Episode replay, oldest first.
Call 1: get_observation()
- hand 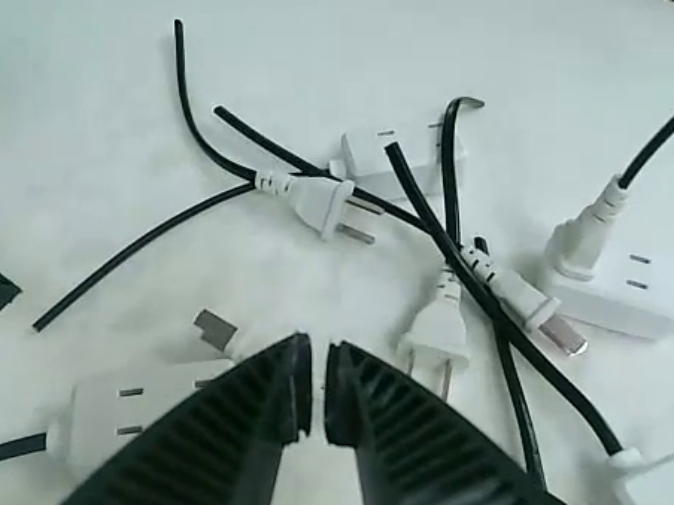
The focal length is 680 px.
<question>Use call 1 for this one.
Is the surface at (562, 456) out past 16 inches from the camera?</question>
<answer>Nope</answer>
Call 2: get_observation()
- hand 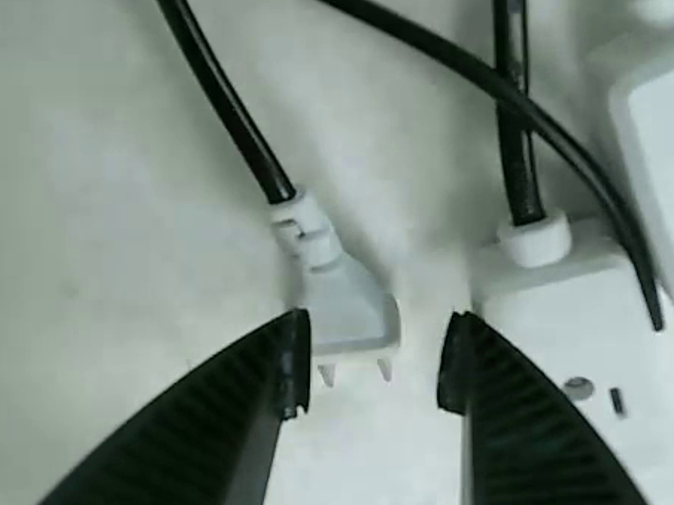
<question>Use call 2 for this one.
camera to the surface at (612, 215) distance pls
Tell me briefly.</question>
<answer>Roughly 4.5 inches.</answer>
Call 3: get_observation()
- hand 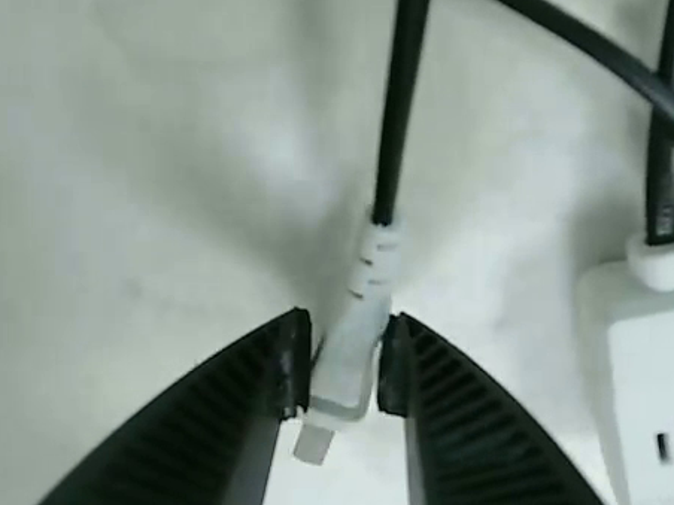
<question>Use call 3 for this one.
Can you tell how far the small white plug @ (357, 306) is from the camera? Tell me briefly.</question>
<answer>Close to 4.8 inches.</answer>
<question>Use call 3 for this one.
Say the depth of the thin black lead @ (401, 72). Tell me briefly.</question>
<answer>3.8 inches.</answer>
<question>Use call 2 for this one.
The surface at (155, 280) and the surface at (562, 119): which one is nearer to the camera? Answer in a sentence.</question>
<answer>The surface at (562, 119) is the nearer one.</answer>
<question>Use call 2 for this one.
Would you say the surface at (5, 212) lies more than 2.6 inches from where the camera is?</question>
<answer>Yep</answer>
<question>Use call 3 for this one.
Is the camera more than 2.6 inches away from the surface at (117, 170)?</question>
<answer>Yep</answer>
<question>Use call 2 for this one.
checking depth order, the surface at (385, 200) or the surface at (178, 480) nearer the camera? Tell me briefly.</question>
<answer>Going with the surface at (178, 480).</answer>
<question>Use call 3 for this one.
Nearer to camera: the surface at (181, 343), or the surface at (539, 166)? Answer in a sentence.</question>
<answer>The surface at (539, 166) is closest.</answer>
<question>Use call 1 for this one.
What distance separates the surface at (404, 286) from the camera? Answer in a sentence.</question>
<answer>It's roughly 9.9 inches from the lens.</answer>
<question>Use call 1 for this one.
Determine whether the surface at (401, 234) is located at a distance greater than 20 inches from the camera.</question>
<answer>Nope</answer>
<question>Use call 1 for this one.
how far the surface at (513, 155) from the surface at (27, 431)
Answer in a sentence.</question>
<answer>It's about 8.6 inches.</answer>
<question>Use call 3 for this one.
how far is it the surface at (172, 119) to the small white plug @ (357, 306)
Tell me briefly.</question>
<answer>About 1.8 inches apart.</answer>
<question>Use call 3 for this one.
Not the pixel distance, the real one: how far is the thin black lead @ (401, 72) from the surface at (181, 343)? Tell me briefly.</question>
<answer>Looks like 3.0 inches.</answer>
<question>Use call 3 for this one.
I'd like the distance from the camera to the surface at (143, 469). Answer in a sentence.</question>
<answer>The depth is 3.5 inches.</answer>
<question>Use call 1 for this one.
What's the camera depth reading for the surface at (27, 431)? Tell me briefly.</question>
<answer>8.2 inches from the camera.</answer>
